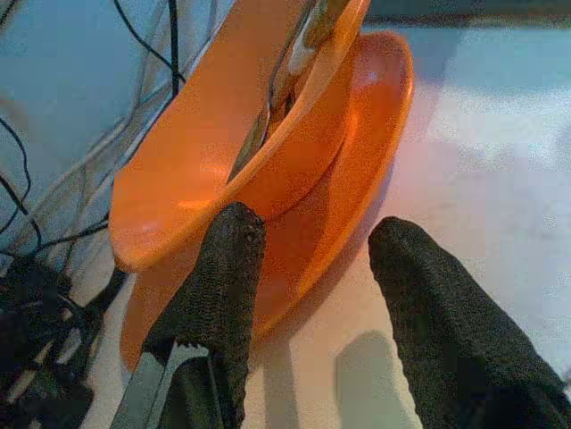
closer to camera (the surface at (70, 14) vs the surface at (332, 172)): the surface at (332, 172)
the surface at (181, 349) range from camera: 6 centimeters
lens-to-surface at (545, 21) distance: 14 centimeters
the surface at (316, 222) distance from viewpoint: 17 centimeters
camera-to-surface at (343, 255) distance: 15 centimeters
